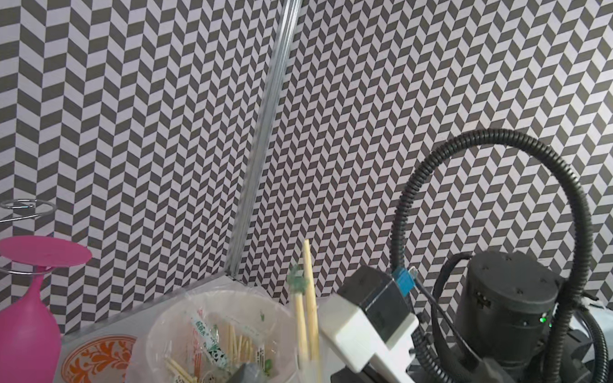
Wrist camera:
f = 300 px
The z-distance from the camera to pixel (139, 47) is 54.6 cm.
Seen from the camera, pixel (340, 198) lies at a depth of 76.2 cm.
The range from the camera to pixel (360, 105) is 70.4 cm.
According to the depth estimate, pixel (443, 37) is 59.4 cm from the camera.
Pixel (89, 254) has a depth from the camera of 38.5 cm.
